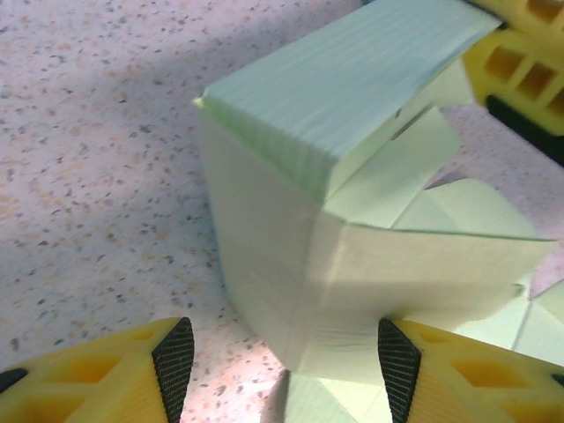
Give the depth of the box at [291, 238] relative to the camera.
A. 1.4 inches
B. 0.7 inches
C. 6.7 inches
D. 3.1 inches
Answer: D. 3.1 inches
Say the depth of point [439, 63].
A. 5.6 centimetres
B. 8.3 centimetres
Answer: B. 8.3 centimetres
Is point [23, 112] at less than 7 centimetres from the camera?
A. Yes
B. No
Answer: B. No
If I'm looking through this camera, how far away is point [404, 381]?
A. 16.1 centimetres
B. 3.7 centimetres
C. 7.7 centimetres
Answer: C. 7.7 centimetres
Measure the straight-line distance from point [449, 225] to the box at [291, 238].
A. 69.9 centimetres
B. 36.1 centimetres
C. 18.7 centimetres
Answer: C. 18.7 centimetres
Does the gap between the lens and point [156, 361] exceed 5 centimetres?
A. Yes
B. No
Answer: A. Yes
